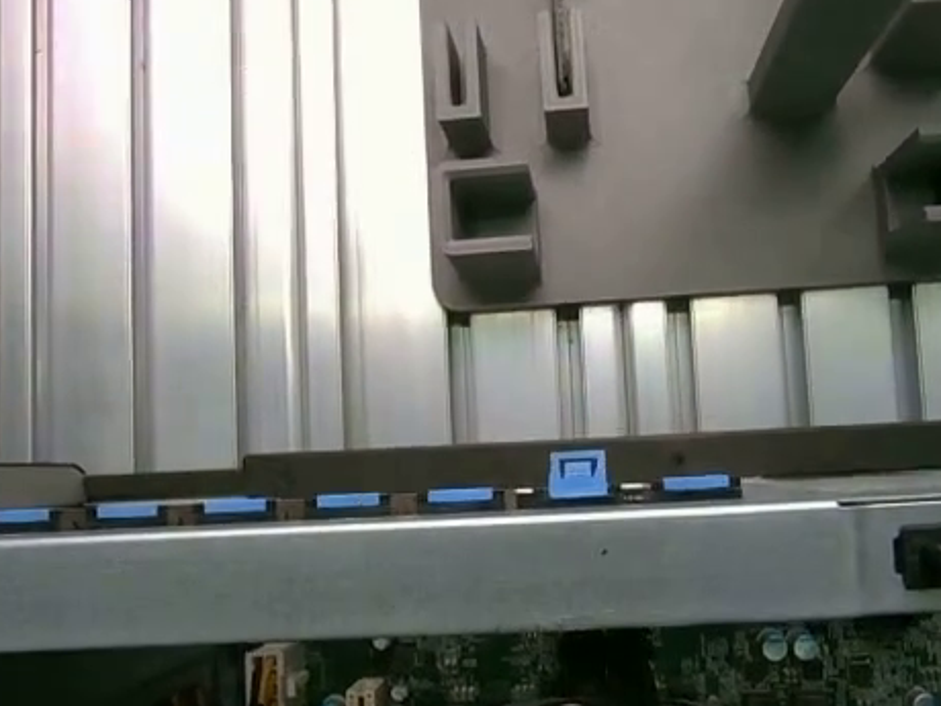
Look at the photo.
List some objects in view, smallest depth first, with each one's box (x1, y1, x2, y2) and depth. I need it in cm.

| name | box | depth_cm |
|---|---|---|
| blue plastic clip | [661, 475, 732, 493] | 14.1 |
| blue plastic clip | [203, 497, 268, 516] | 14.4 |
| blue plastic clip | [94, 503, 160, 522] | 14.7 |
| blue plastic clip | [548, 450, 610, 499] | 15.4 |

